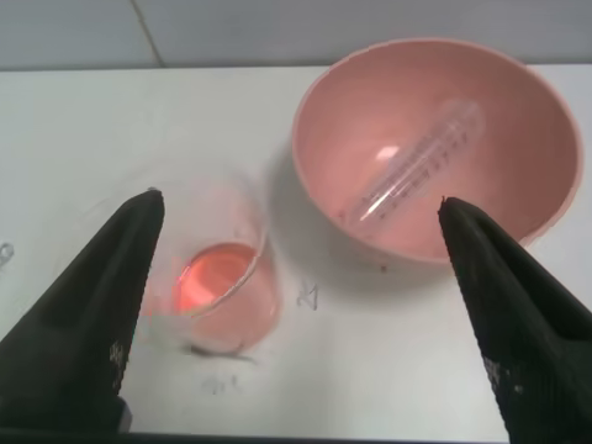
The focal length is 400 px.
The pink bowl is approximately 14.6 centimeters in width.
